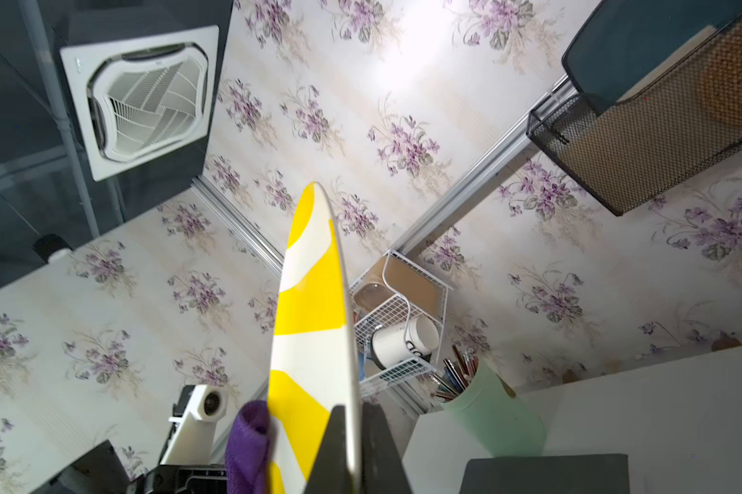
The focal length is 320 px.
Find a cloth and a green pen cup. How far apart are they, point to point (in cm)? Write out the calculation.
Cloth: at (245, 455), depth ≈ 25.9 cm
Green pen cup: at (492, 416), depth ≈ 53.6 cm
Offset in the image plane ≈ 34.5 cm
Depth offset = 53.6 - 25.9 = 27.7 cm
Total distance = sqrt(offset in the image plane^2 + depth offset^2) = sqrt(34.5^2 + 27.7^2) = 44.2 cm
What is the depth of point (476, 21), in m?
0.45
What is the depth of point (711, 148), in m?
0.32
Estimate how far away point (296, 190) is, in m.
0.81
